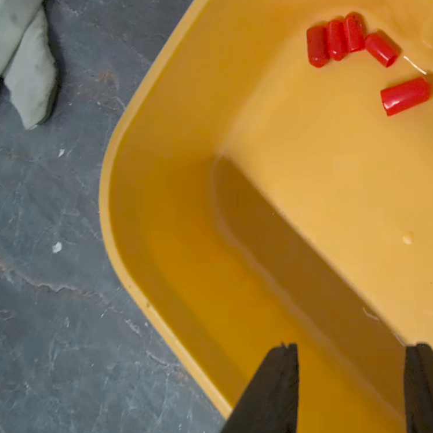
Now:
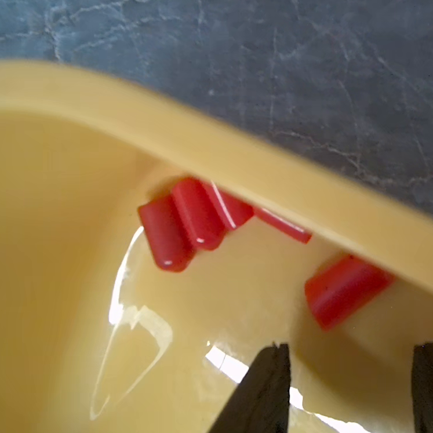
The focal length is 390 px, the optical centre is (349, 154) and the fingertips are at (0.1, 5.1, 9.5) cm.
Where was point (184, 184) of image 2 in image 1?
[334, 23]
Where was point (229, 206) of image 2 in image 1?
[354, 39]
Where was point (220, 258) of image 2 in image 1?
[340, 67]
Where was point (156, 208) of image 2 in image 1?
[316, 31]
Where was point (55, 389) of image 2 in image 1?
[241, 112]
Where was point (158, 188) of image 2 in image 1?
[319, 23]
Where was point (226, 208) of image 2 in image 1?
[351, 40]
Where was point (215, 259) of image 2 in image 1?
[338, 66]
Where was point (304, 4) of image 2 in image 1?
out of view
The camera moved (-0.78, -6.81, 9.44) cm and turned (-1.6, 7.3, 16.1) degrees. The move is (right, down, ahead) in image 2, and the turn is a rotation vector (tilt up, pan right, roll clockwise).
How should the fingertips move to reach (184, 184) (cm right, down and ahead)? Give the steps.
Match in image 1: (334, 23)
Lens distortion: small, but non-square pixels can throw off triangulation
Estimated depth: about 10.2 cm
Right of the camera = (x - centre x) * depth / focal length = (184 - 349) * 10.2 / 390 = -4.3 cm
Down from the camera = (y - centre y) * depth / focal length = (184 - 154) * 10.2 / 390 = 0.8 cm
From the fingertips = (right, down, depth) - fingertips = (-4.3, 0.8, 10.2) - (0.1, 5.1, 9.5) = (-4.4, -4.3, 0.7) cm
Between the fingers? no
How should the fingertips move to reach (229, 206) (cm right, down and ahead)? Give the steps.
Match in image 1: (354, 39)
Lens distortion: small, but non-square pixels can throw off triangulation
Estimated depth: about 10.1 cm
Right of the camera = (x - centre x) * depth / focal length = (229 - 349) * 10.1 / 390 = -3.1 cm
Down from the camera = (y - centre y) * depth / focal length = (206 - 154) * 10.1 / 390 = 1.3 cm
From the fingertips = (right, down, depth) - fingertips = (-3.1, 1.3, 10.1) - (0.1, 5.1, 9.5) = (-3.2, -3.8, 0.6) cm
Between the fingers? no
